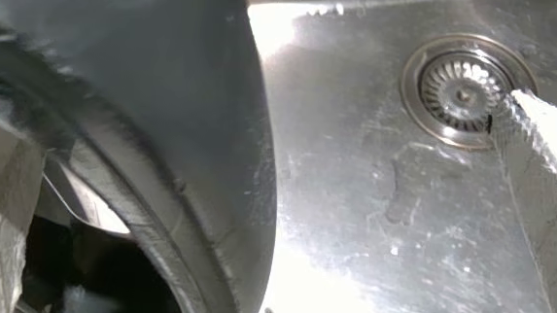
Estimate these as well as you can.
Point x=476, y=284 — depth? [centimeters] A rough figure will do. About 49 cm.
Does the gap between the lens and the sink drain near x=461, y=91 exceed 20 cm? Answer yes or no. Yes.
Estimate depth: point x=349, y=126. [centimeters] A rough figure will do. About 54 cm.
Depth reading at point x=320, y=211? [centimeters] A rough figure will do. About 51 cm.
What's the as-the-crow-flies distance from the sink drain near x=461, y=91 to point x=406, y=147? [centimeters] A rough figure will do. About 7 cm.
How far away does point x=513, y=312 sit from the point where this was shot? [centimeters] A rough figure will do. About 49 cm.
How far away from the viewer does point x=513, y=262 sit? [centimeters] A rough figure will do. About 50 cm.
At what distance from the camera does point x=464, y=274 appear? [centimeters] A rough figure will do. About 50 cm.
